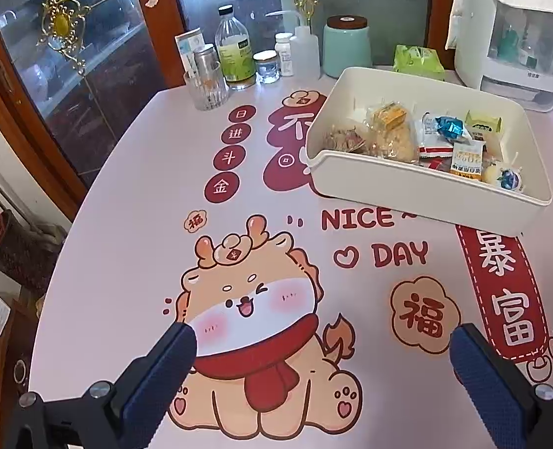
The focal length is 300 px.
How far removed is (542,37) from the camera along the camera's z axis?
0.345 meters

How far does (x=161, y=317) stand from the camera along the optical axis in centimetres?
34.3

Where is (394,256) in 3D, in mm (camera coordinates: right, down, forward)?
(139, 38, 338)

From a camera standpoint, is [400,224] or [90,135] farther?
[90,135]

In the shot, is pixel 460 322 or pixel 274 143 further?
pixel 274 143

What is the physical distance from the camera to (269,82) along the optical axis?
64.9 centimetres

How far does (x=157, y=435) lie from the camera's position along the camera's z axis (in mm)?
256

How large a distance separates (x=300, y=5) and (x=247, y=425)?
30.79 inches

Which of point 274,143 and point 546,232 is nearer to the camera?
point 546,232

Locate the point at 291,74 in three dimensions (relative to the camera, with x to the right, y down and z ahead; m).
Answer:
(0.024, -0.351, 0.649)

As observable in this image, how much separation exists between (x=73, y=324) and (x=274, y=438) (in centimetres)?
32.8

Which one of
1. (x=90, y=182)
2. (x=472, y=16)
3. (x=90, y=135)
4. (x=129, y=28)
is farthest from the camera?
(x=129, y=28)

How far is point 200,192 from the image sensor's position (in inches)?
18.11

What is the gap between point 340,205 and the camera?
397 millimetres

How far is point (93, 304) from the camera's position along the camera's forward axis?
372 mm

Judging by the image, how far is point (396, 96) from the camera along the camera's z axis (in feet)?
1.547

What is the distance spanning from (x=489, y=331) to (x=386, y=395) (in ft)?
0.451

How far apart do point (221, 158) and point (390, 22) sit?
53.6 centimetres

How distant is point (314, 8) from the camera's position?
1.901 ft

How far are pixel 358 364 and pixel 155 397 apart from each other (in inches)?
9.69

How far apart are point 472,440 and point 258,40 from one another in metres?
0.845

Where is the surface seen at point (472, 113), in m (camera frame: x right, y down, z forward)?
(0.330, -0.201, 0.420)

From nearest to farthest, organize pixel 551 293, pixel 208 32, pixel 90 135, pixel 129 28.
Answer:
pixel 551 293, pixel 208 32, pixel 90 135, pixel 129 28
